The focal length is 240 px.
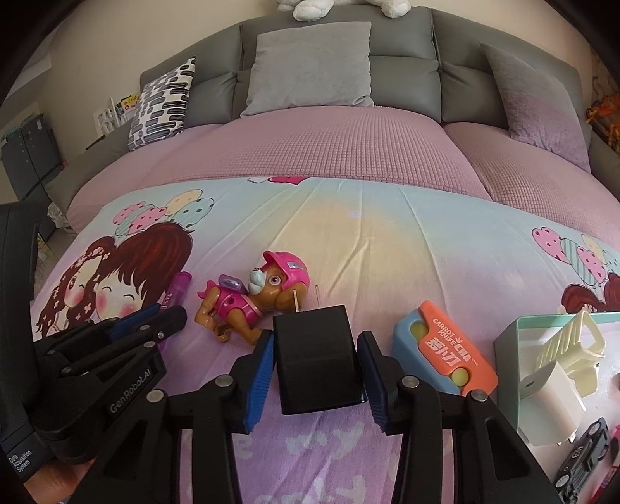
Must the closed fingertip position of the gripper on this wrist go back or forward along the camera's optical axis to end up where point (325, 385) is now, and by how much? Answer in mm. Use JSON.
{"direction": "back", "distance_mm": 27}

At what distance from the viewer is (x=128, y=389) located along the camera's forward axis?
0.071 m

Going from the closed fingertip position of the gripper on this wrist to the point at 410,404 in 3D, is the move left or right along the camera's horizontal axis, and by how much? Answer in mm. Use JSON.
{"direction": "right", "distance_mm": 32}

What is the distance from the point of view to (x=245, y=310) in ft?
0.465

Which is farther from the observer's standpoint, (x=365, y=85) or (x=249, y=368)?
(x=365, y=85)

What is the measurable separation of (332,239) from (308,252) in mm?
25

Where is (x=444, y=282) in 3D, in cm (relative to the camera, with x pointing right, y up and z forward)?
(9.7, -0.6, 16.0)

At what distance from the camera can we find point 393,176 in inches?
11.56

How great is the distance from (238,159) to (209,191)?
0.125 meters

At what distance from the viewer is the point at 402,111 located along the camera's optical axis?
0.565 m

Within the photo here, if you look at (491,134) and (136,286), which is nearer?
(136,286)

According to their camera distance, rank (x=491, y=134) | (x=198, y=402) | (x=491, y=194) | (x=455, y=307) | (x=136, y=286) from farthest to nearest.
(x=491, y=134) > (x=491, y=194) > (x=136, y=286) > (x=455, y=307) > (x=198, y=402)

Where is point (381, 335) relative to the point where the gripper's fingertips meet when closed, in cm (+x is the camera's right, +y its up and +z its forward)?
(4.1, -0.3, 1.4)

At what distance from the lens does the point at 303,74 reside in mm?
514

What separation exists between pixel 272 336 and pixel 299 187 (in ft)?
0.650

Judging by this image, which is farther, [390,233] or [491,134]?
[491,134]

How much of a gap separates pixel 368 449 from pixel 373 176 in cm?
30.5

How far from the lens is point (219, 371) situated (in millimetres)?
139

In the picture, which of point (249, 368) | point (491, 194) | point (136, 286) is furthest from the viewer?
point (491, 194)

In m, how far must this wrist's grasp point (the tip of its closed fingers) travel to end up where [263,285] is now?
0.046

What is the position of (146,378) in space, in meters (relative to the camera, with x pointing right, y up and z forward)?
(-0.079, -0.049, 0.084)

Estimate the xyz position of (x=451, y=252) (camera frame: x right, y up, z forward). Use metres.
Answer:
(0.115, 0.018, 0.177)

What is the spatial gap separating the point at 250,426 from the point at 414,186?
285 millimetres

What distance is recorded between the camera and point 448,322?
0.402ft

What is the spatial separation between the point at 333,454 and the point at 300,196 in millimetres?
235

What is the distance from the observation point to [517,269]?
15.4cm

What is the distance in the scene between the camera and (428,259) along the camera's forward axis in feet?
0.574
